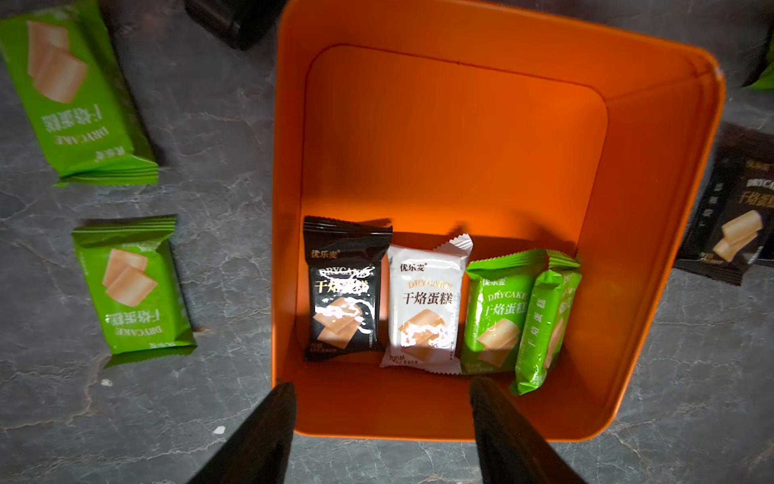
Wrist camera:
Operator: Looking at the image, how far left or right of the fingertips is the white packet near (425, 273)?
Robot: 2.5cm to the right.
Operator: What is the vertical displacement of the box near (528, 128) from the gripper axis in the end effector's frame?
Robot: 7.0cm up.
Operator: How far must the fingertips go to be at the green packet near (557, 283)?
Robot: 11.6cm.
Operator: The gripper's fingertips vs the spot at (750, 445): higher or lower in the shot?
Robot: Higher.
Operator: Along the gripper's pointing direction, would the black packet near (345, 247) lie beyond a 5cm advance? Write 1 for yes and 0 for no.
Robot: 1
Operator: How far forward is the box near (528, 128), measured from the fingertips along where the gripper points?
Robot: 11.5cm.
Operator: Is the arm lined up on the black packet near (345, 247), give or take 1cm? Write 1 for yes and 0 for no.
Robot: 0
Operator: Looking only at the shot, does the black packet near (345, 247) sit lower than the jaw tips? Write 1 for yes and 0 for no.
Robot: 0.
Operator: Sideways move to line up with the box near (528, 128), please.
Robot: 8.8cm to the right.
